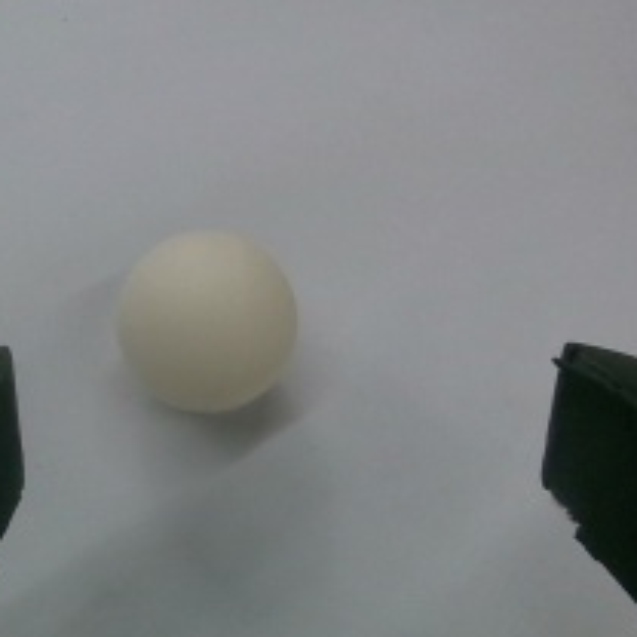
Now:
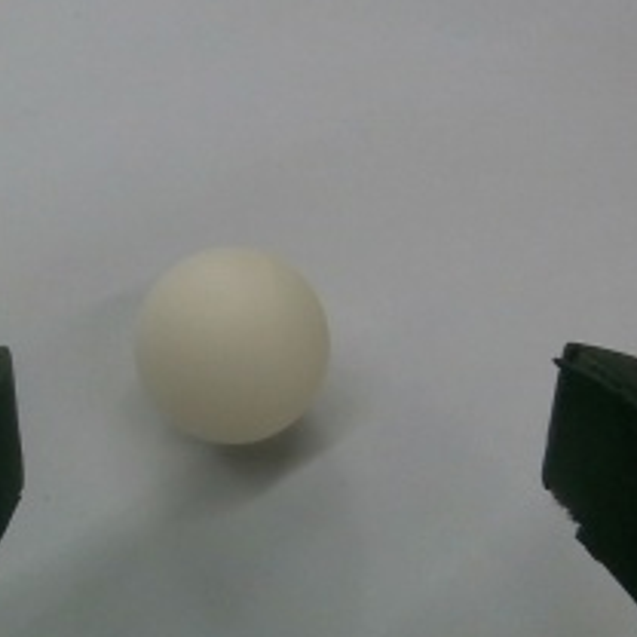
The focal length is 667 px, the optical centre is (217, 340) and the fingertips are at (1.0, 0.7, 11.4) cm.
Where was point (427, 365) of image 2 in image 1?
[402, 349]
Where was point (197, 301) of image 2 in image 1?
[173, 282]
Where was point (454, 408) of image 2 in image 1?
[432, 390]
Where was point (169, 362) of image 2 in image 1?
[150, 341]
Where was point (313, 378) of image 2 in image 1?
[282, 352]
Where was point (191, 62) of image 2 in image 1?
[177, 63]
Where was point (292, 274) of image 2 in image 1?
[262, 254]
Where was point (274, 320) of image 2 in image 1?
[245, 298]
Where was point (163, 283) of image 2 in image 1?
[142, 265]
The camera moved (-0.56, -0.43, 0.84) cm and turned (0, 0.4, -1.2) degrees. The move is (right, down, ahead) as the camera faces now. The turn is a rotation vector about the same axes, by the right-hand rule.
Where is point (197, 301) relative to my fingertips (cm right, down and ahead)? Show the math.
Match in image 1: (173, 282)
Lens distortion: small
Corrected for the turn = (173, 282) rotated by (0, -0.4, 1.2) degrees = (170, 281)
Disparity in x = 170 - 197 = -27 px
Pixels from centre = 170 - 217 = -47 px
Depth = (focal length × move right - pixels from centre × move ahead) / disparity = (667 × (-0.56) - (-47) × 0.84) / (-27) = (-373.52 - (-39.48)) / (-27) = -334.04 / (-27) = 12.4 cm
Right of the camera = (x - centre x) × depth / focal length = (197 - 217) × 12.4 / 667 = -0.4 cm
Down from the camera = (y - centre y) × depth / focal length = (301 - 340) × 12.4 / 667 = -0.7 cm
From the fingertips = (right, down, depth) - fingertips = (-0.4, -0.7, 12.4) - (1.0, 0.7, 11.4) = (-1.4, -1.4, 1.0) cm
Between the fingers? maybe
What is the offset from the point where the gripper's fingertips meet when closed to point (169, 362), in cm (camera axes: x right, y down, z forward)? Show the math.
Match in image 1: (150, 341)
Lens distortion: small
Corrected for the turn = (150, 341) rotated by (0, -0.4, 1.2) degrees = (145, 340)
Disparity in x = 145 - 169 = -24 px
Pixels from centre = 145 - 217 = -72 px
Depth = (focal length × move right - pixels from centre × move ahead) / disparity = (667 × (-0.56) - (-72) × 0.84) / (-24) = (-373.52 - (-60.48)) / (-24) = -313.04 / (-24) = 13.0 cm
Right of the camera = (x - centre x) × depth / focal length = (169 - 217) × 13.0 / 667 = -0.9 cm
Down from the camera = (y - centre y) × depth / focal length = (362 - 340) × 13.0 / 667 = 0.4 cm
From the fingertips = (right, down, depth) - fingertips = (-0.9, 0.4, 13.0) - (1.0, 0.7, 11.4) = (-1.9, -0.3, 1.6) cm
Between the fingers? no
